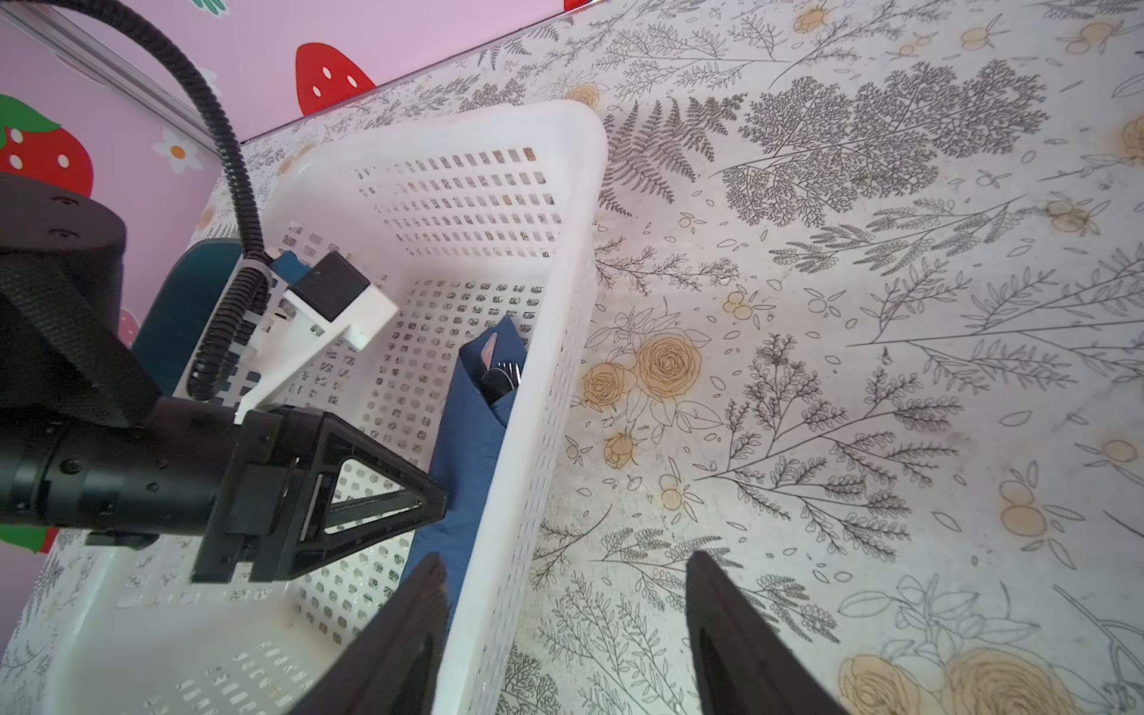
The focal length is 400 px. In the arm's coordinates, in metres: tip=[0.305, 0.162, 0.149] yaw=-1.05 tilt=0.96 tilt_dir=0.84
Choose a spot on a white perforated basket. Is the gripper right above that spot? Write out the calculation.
White perforated basket: at (454, 204)
Spot straight below the gripper: (668, 558)
Gap right in the picture: about -0.112 m
Gap up in the picture: about 0.208 m
Picture right, in the arm's axes = (cos(yaw), sin(yaw)) = (cos(-1.05), sin(-1.05)) = (0.498, -0.867)
Picture up, in the arm's axes = (-sin(yaw), cos(yaw)) = (0.867, 0.498)
Move = gap right * picture right + gap up * picture up = -0.112 * (0.498, -0.867) + 0.208 * (0.867, 0.498) = (0.125, 0.201) m
New position = tip + move = (0.305, 0.162) + (0.125, 0.201) = (0.430, 0.363) m
Length of the move = sqrt(0.125^2 + 0.201^2) = 0.237 m
Lined up (within 0.02 m)? 0.237 >= 0.02, so no
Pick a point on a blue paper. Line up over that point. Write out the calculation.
Blue paper: at (471, 435)
Spot straight below the gripper: (668, 558)
Gap right in the picture: about -0.110 m
Gap up in the picture: about 0.064 m
Picture right, in the arm's axes = (cos(yaw), sin(yaw)) = (cos(-1.05), sin(-1.05)) = (0.498, -0.867)
Picture up, in the arm's axes = (-sin(yaw), cos(yaw)) = (0.867, 0.498)
Move = gap right * picture right + gap up * picture up = -0.110 * (0.498, -0.867) + 0.064 * (0.867, 0.498) = (0.001, 0.127) m
New position = tip + move = (0.305, 0.162) + (0.001, 0.127) = (0.306, 0.289) m
Length of the move = sqrt(0.001^2 + 0.127^2) = 0.127 m
Already lined up (within 0.02 m)? 0.127 >= 0.02, so no
